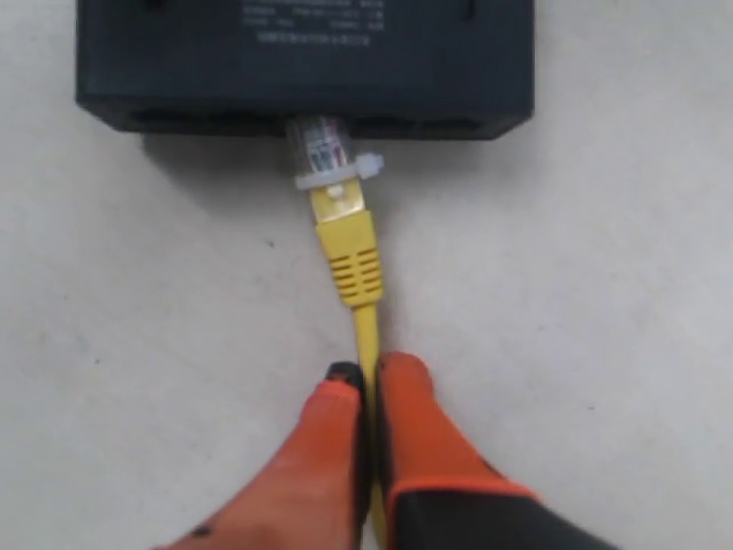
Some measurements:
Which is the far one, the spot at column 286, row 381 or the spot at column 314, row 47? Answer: The more distant is the spot at column 286, row 381.
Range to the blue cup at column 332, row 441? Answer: I'd need a view that shows the blue cup, and this one doesn't.
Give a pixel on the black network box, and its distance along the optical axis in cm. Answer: column 303, row 58, 9.8 cm
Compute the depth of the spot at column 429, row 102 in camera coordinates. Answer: About 10.2 cm from the camera.
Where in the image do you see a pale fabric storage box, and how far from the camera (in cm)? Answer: No pale fabric storage box in view, so I can't say.
